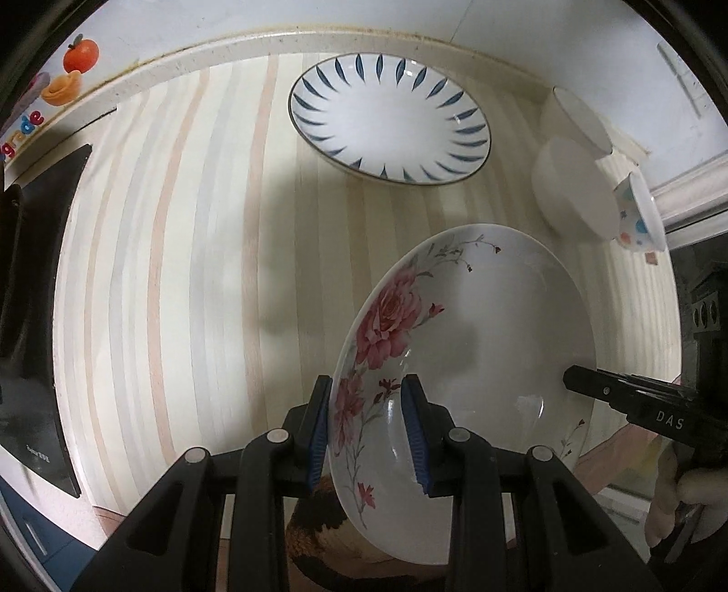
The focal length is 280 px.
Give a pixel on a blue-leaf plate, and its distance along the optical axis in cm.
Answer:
(391, 119), 23.8 cm

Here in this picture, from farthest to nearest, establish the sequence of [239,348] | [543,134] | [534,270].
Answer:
[543,134], [239,348], [534,270]

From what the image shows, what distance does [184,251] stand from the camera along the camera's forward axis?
19.7 centimetres

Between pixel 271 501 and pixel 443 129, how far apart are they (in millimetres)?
323

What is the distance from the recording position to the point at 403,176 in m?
0.230

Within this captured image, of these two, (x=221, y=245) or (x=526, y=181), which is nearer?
(x=221, y=245)

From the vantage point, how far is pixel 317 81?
8.56 inches

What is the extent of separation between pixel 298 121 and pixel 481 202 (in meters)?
0.187

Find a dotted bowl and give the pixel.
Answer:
[637,214]

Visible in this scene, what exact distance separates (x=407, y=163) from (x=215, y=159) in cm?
18.4

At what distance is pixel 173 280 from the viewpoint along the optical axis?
0.193 metres

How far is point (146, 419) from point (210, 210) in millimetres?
194

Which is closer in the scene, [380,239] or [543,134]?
[380,239]

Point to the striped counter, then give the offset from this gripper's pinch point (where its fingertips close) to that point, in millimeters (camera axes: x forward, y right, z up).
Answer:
(205, 273), offset (68, -130, 63)

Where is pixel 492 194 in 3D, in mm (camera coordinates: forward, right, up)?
(245, 128, 115)

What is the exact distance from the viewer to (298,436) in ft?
0.244

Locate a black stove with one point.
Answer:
(27,273)

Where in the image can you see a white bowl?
(569,182)

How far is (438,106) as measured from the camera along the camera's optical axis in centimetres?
25.0

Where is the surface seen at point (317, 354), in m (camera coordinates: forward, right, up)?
(0.205, -0.036, -0.034)

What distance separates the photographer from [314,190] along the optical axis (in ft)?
0.717

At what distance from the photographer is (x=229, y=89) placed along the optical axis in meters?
0.218
